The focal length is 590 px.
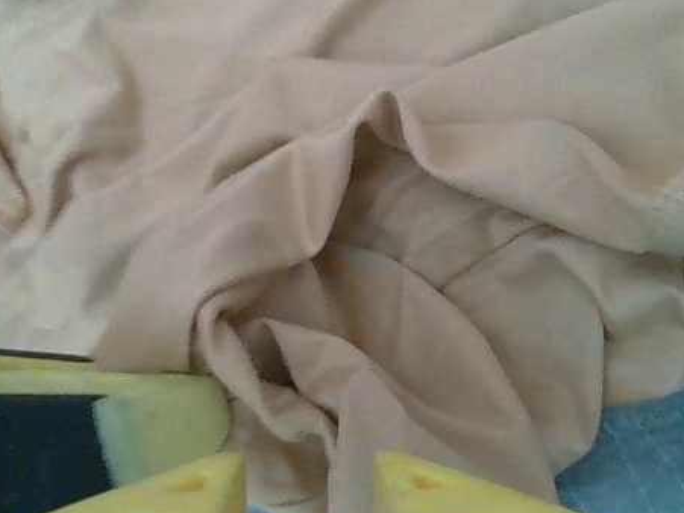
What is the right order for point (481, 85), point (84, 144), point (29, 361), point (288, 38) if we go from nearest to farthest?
point (29, 361) < point (481, 85) < point (288, 38) < point (84, 144)

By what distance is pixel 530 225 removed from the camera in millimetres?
180

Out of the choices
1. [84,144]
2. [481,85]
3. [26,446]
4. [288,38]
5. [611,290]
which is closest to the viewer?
[26,446]

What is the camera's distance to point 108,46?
0.282 m

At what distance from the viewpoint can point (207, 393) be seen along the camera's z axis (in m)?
0.138

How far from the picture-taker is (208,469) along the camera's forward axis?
0.270ft

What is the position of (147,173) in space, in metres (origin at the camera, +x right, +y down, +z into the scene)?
(-0.082, -0.035, 0.245)

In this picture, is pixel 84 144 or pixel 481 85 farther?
pixel 84 144

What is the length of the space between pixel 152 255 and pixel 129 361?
2.9 cm

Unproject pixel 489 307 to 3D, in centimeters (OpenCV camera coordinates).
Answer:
(4.5, 1.6, 18.5)

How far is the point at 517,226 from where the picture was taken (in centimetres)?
18.1

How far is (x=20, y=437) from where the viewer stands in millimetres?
107

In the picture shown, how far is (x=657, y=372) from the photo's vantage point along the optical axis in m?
0.161

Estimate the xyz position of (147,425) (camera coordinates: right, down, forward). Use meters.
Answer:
(-0.041, 0.036, 0.122)

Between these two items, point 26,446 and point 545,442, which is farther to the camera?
point 545,442

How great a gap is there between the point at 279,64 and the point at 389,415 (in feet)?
0.457

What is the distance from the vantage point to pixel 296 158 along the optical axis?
0.555 ft

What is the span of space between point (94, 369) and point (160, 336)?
0.018 m

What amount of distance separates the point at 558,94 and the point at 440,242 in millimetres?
56

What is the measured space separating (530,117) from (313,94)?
0.072 m

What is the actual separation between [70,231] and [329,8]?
142 millimetres

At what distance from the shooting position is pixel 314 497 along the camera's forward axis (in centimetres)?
15.2

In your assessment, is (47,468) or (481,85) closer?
(47,468)
